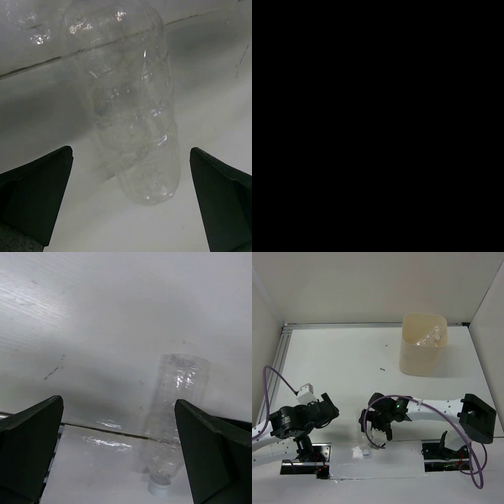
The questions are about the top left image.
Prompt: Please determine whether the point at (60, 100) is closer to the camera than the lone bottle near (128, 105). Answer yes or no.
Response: Yes.

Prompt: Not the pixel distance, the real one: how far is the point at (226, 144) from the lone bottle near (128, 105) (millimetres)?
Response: Best guess: 220 millimetres.

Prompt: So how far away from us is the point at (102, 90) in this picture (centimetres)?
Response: It's roughly 17.7 centimetres from the lens.

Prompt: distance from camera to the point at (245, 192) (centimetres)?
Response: Looks like 7.0 centimetres.

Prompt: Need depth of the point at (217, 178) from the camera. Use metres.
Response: Its depth is about 0.095 metres.

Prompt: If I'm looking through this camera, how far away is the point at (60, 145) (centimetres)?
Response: Estimated at 18.3 centimetres.

